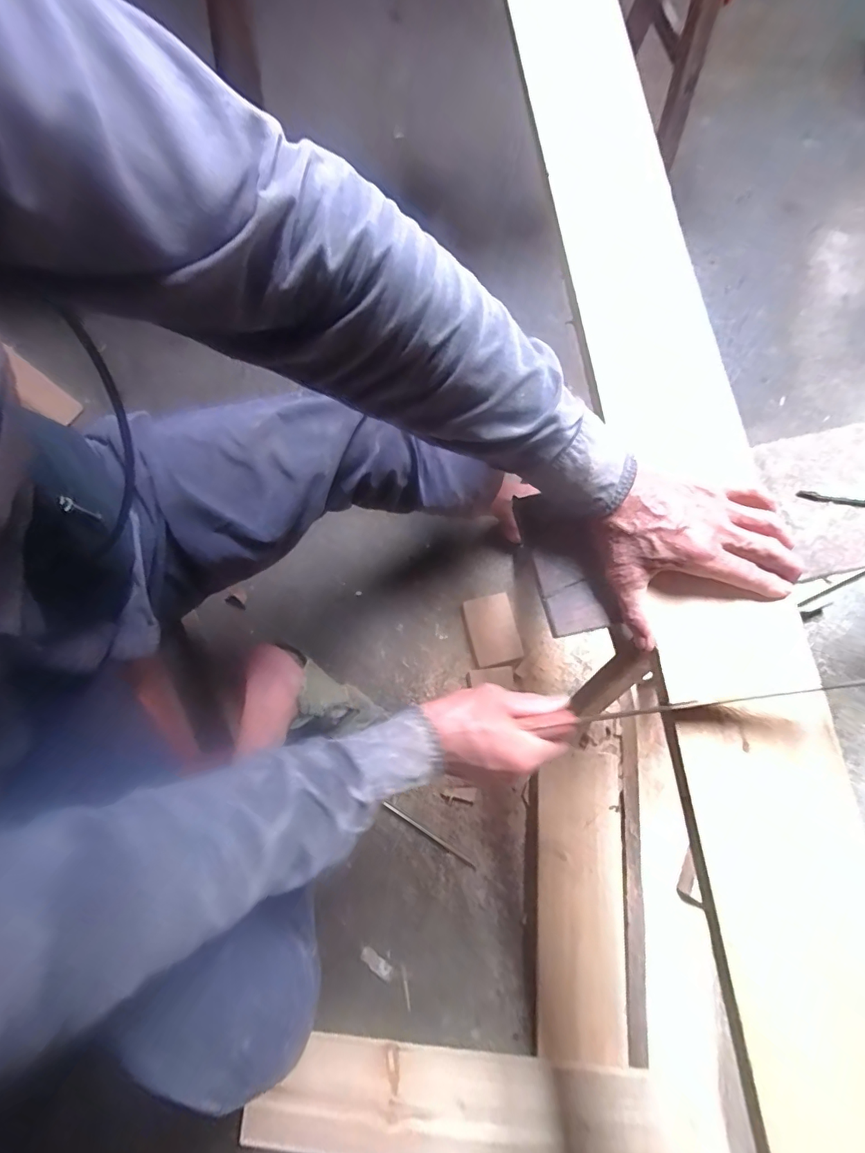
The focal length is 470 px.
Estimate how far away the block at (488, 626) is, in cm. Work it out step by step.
Endpoints: (483, 596), (500, 666)
True size ≈ 13.2 cm
Apparent size = sqrt((500 - 483)^2 + (666 - 596)^2) = 72 px
Depth = focal length * true size / apparent size = 470 * 13.2 / 72 = 86.2 cm
